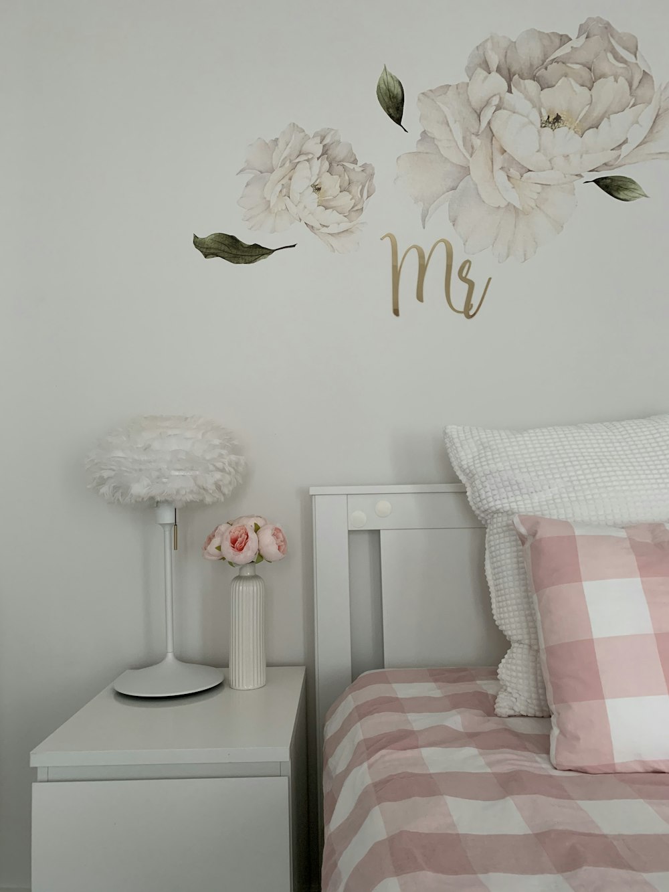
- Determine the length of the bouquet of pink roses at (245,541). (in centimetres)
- I'd say 16 centimetres.
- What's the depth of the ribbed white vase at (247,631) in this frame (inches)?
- 88 inches from the camera.
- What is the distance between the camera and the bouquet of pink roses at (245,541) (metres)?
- The depth is 2.21 metres.
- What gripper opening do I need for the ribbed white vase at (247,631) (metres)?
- Around 0.07 metres across.
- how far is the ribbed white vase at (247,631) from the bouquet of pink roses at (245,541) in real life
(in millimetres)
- I get 176 millimetres.
